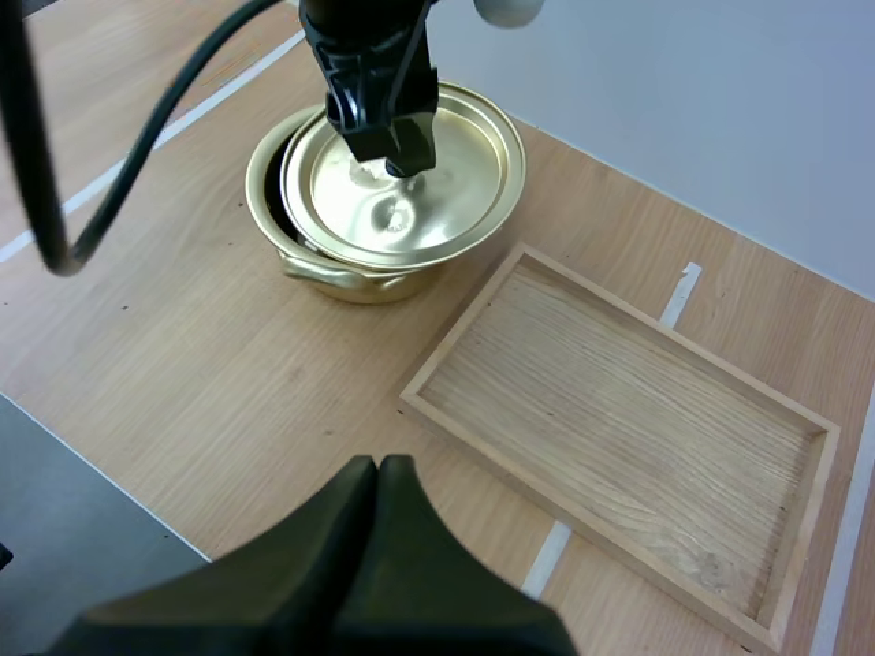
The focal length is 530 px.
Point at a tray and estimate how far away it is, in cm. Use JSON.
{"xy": [643, 409], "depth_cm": 37.3}
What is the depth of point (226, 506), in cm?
32.6
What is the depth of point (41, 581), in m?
0.892
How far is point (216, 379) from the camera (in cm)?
36.4
